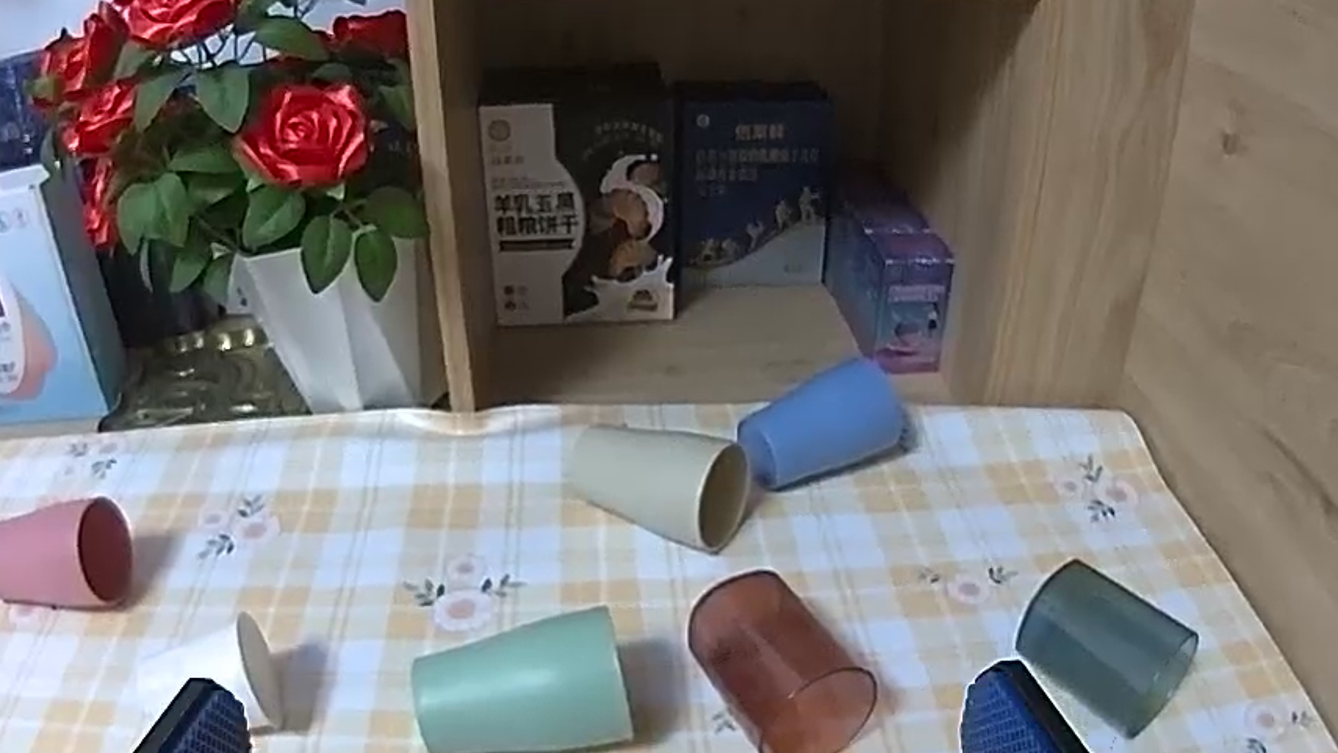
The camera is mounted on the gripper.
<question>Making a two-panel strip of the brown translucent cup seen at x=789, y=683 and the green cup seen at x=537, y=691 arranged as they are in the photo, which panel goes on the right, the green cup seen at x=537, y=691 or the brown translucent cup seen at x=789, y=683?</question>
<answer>The brown translucent cup.</answer>
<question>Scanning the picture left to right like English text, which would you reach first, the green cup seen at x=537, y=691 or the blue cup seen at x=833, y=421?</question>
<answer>The green cup.</answer>
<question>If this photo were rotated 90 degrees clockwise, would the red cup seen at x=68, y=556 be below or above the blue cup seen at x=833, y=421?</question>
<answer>Above.</answer>
